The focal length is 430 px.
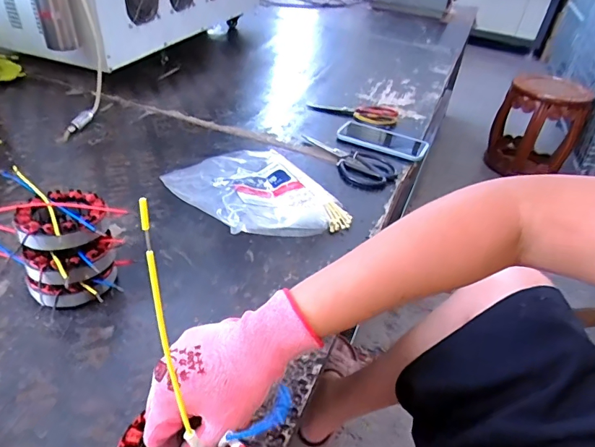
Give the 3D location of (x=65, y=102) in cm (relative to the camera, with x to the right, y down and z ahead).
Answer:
(-46.6, -24.3, 87.2)

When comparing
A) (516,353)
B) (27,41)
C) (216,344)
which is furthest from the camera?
(27,41)

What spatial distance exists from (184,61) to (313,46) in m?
0.432

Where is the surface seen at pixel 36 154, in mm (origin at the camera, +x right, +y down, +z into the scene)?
(-428, -113, 712)

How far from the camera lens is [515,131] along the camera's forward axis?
6.116ft

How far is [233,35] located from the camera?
4.583 ft

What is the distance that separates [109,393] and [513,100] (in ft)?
5.652

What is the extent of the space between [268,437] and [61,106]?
77.8 centimetres

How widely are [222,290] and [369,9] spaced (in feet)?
4.991

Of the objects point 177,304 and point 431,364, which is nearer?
point 177,304

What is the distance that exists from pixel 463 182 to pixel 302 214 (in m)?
1.450

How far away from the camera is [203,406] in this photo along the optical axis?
28.8 cm

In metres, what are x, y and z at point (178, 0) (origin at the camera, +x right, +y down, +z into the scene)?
(-0.285, -0.535, 1.044)

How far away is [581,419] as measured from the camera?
17.49 inches

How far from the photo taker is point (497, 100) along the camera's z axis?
98.24 inches

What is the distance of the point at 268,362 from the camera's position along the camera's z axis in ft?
0.950

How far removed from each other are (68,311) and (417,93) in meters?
0.901

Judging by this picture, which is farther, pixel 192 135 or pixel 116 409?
pixel 192 135

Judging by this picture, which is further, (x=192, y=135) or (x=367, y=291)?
(x=192, y=135)

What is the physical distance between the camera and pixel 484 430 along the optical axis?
0.487 m

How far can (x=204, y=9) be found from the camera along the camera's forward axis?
1.164m

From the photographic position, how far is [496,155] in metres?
1.924

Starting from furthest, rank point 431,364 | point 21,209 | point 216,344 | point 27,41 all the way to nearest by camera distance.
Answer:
point 27,41 → point 431,364 → point 21,209 → point 216,344
